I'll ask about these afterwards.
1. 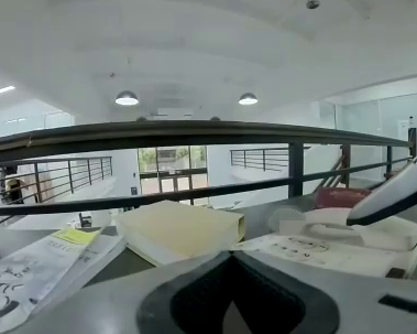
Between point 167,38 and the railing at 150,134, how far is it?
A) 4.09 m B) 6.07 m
A) 4.09 m
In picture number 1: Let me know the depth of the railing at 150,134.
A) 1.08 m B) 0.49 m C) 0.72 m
B) 0.49 m
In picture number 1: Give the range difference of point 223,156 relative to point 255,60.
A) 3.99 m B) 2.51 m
A) 3.99 m
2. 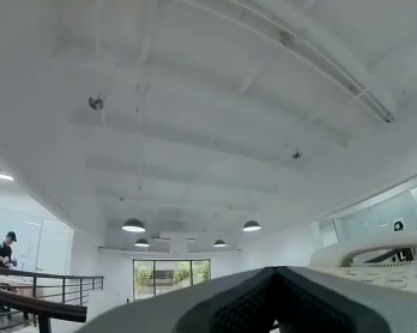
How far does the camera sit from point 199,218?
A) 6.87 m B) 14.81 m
A) 6.87 m
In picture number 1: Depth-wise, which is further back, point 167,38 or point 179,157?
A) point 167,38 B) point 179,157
B) point 179,157
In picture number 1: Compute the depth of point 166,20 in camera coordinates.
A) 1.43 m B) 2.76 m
B) 2.76 m
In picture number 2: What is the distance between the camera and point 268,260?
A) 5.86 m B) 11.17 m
A) 5.86 m
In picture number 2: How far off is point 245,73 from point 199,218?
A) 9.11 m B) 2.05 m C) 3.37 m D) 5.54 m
D) 5.54 m
